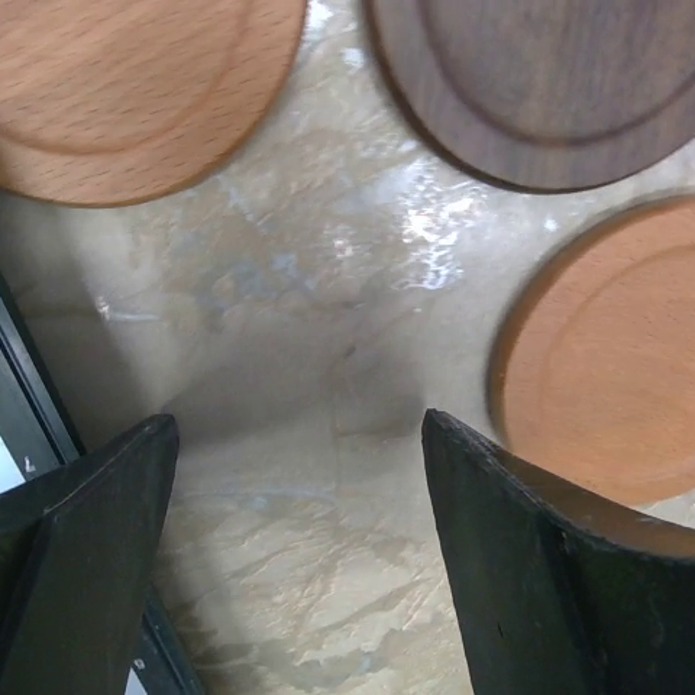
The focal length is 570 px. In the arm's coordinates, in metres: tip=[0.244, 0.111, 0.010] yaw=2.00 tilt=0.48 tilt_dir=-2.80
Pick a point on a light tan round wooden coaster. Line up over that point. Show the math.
Light tan round wooden coaster: at (77, 102)
Where the gripper would land: (293, 416)
Gap right in the image ≈ -0.044 m
Gap up in the image ≈ 0.077 m
Image right, in the arm's axes = (cos(yaw), sin(yaw)) = (cos(2.00), sin(2.00)) = (-0.416, 0.909)
Image up, in the arm's axes = (-sin(yaw), cos(yaw)) = (-0.909, -0.416)
Move = gap right · image right + gap up · image up = -0.044 · (-0.416, 0.909) + 0.077 · (-0.909, -0.416) = (-0.052, -0.072) m
Target = tip + move = (0.244, 0.111) + (-0.052, -0.072) = (0.192, 0.039) m
Length of the move = √((-0.052)² + (-0.072)²) = 0.089 m
Lined up before moving (within 0.02 m)? 0.089 ≥ 0.02, so no
